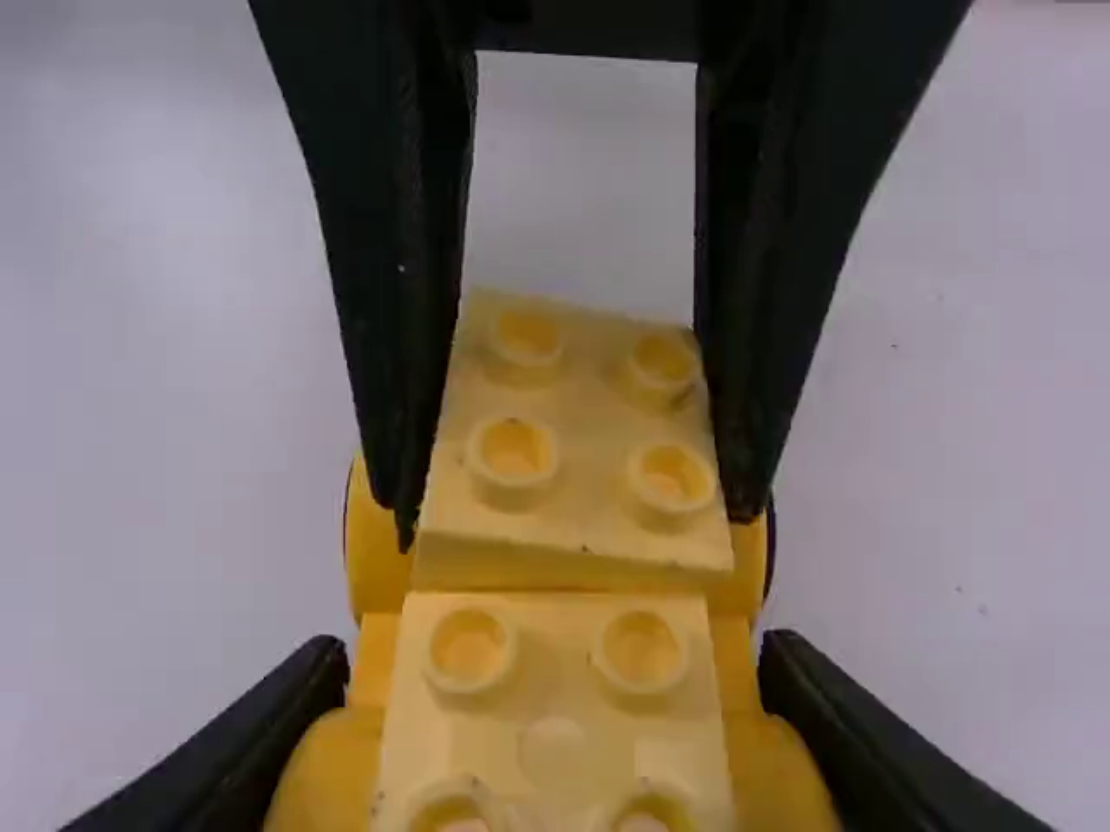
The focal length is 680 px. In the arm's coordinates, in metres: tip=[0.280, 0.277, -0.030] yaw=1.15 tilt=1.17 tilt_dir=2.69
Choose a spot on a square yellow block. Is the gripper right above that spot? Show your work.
Square yellow block: at (573, 475)
Where the gripper would land: (562, 673)
Gap right in the picture ≈ 0.000 m
Gap up in the picture ≈ 0.007 m
Picture right, in the arm's axes = (cos(yaw), sin(yaw)) = (cos(1.15), sin(1.15)) = (0.408, 0.913)
Picture up, in the arm's axes = (-sin(yaw), cos(yaw)) = (-0.913, 0.408)
Move = gap right × picture right + gap up × picture up = 0.000 × (0.408, 0.913) + 0.007 × (-0.913, 0.408) = (-0.006, 0.003) m
New position = tip + move = (0.280, 0.277) + (-0.006, 0.003) = (0.274, 0.280) m
Length of the move = √((-0.006)² + 0.003²) = 0.007 m
Lined up (within 0.02 m)? 0.007 < 0.02, so yes
